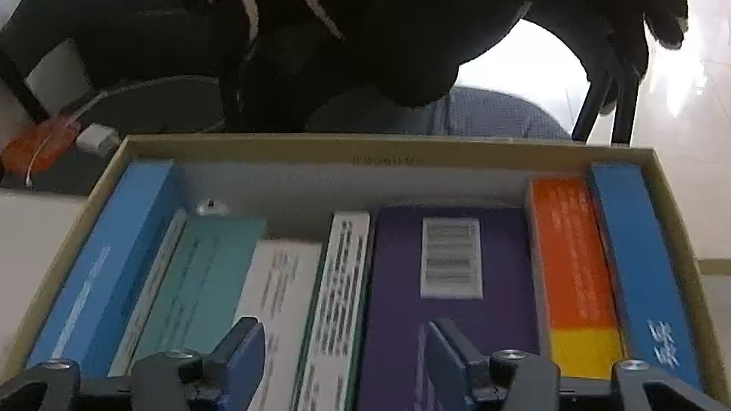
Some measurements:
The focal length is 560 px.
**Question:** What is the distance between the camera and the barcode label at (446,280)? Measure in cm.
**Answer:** 21.1 cm

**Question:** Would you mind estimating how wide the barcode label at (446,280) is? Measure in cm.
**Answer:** 2.4 cm

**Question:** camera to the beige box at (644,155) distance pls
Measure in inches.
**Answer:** 8.2 in

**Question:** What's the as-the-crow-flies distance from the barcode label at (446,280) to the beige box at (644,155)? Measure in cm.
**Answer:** 9.9 cm

